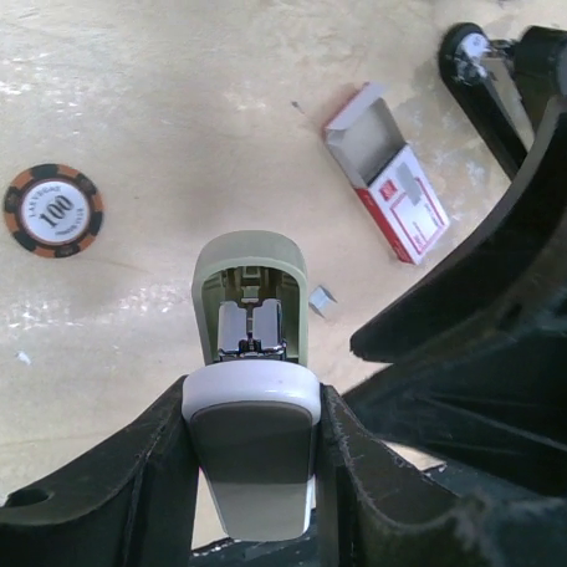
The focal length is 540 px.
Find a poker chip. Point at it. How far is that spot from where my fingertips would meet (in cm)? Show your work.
Where the fingertips would meet: pixel (258, 391), depth ≈ 14.8 cm
Poker chip: pixel (52, 199), depth ≈ 22.3 cm
Ahead = object depth - fingertip depth = 22.3 - 14.8 = 7.5 cm
Right of the fingertips ≈ -9.0 cm
Down from the fingertips ≈ -6.8 cm
Distance = √(ahead² + right² + down²) = √(7.5² + (-9.0)² + (-6.8)²) = 13.5 cm
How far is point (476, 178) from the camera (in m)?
0.363
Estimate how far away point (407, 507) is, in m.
0.066
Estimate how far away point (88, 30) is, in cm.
21.2
